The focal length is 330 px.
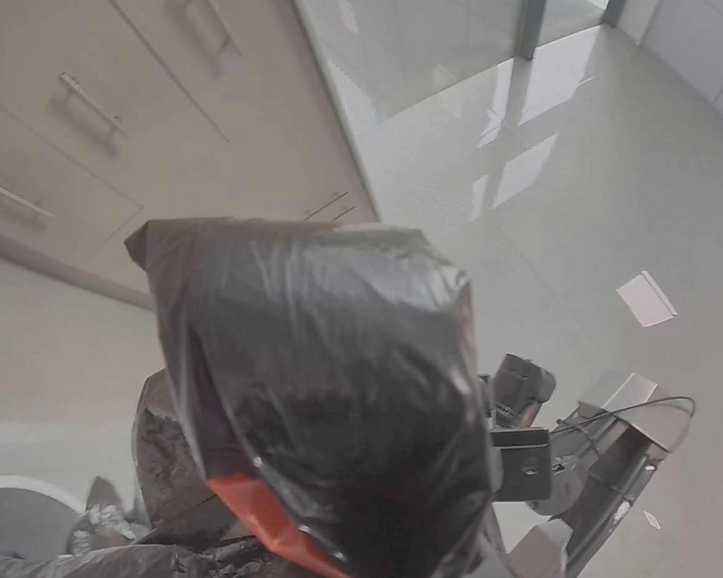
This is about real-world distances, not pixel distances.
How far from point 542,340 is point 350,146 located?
0.92 m

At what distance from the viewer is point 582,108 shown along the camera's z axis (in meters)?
1.28

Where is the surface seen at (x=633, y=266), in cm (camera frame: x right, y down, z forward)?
(108.8, -9.0, 103.7)

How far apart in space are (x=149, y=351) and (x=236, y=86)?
2.458ft

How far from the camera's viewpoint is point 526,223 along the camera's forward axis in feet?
3.91

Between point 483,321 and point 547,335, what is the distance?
9.59 inches

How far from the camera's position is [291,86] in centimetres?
53.9

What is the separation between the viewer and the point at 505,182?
4.139 ft

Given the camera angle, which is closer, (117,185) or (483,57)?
(117,185)

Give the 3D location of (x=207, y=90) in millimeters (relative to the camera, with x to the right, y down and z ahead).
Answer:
(-265, -330, 467)

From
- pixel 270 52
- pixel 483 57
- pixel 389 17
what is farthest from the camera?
pixel 483 57

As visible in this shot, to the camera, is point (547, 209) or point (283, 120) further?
point (547, 209)

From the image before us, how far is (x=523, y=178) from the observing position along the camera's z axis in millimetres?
1248

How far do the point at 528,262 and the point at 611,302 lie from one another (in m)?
0.36

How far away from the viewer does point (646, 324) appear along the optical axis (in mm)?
969

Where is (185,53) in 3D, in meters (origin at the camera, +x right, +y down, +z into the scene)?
(-0.275, -0.355, 0.395)

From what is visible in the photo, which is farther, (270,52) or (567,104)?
(567,104)

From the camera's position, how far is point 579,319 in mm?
1046

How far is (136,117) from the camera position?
43.6cm

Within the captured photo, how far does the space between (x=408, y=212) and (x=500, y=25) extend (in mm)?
1094

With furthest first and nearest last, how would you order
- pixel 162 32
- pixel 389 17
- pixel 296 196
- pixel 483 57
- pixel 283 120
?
pixel 483 57 → pixel 389 17 → pixel 296 196 → pixel 283 120 → pixel 162 32

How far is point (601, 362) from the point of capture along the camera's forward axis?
983mm

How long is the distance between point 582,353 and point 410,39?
4.585 feet
